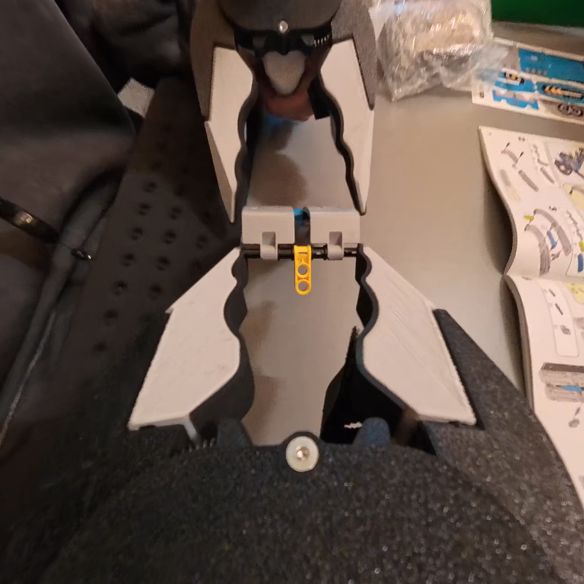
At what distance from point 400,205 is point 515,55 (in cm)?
30.3

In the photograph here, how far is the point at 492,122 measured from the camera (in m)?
0.294

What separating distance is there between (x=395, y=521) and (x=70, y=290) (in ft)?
0.854

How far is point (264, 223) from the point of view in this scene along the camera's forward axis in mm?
126

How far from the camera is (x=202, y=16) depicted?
0.501ft

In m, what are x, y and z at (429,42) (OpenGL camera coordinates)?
(0.141, 0.256, -0.262)

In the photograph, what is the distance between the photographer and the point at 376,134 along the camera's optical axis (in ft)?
0.917

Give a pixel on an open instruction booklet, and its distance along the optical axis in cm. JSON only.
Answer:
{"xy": [565, 268], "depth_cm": 23.2}

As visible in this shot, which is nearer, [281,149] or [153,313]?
[153,313]

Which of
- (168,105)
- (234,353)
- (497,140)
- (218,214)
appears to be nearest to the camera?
(234,353)

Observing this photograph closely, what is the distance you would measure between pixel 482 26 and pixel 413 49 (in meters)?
0.087

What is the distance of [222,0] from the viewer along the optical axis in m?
0.146

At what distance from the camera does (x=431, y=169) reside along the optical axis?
0.887ft

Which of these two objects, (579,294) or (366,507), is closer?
(366,507)

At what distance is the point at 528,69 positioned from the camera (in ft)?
1.062

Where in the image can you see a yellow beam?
(302, 273)

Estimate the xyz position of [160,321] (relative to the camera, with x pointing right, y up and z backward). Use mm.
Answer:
(-41, -9, -90)

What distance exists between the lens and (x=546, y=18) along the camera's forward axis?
346 mm

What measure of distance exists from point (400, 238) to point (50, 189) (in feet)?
0.909
